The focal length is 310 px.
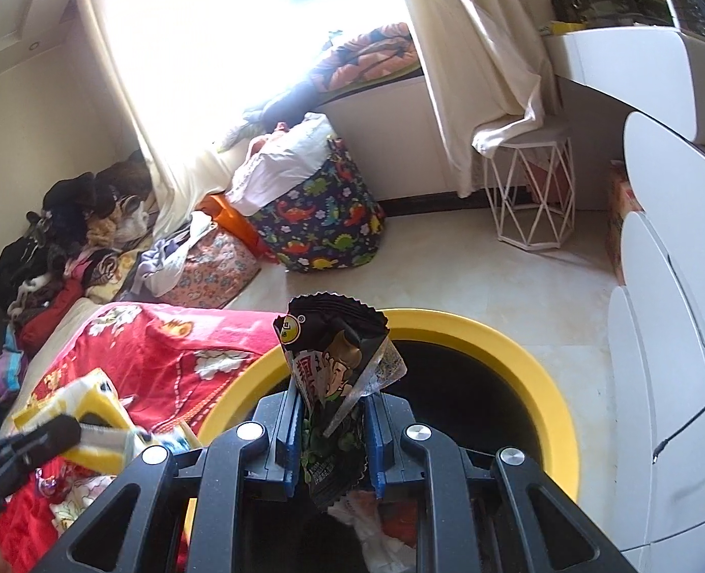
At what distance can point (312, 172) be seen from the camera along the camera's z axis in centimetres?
106.6

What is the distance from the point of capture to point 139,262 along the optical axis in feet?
4.538

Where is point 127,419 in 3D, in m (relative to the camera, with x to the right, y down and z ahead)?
(-0.114, 0.068, 0.118)

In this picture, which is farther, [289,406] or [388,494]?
[289,406]

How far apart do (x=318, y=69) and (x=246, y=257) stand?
1.027 meters

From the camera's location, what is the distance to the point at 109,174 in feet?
4.745

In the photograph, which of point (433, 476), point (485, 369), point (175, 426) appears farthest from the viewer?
point (175, 426)

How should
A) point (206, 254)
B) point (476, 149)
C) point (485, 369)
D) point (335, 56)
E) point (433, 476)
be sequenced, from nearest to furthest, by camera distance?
point (433, 476) → point (485, 369) → point (476, 149) → point (335, 56) → point (206, 254)

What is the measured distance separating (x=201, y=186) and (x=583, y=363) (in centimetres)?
192.1

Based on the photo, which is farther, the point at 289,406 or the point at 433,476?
the point at 289,406

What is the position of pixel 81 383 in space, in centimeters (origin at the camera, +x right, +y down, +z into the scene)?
(-15.0, 5.3, 11.8)

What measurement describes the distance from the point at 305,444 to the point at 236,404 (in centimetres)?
17.0

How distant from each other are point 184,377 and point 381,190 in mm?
1302

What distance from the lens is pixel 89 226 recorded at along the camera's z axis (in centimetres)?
127.3

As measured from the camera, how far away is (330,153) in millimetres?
1120

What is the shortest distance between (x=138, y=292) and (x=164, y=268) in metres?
0.358

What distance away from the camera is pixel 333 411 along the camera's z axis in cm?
9.4

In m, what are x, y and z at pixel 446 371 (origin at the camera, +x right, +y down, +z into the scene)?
(0.082, 0.072, 0.253)

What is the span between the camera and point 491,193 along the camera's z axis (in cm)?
118.4

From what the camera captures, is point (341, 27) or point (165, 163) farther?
point (165, 163)

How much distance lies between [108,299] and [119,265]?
21.9 centimetres

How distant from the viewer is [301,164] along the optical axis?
1.048m

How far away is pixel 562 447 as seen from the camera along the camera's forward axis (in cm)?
13.5
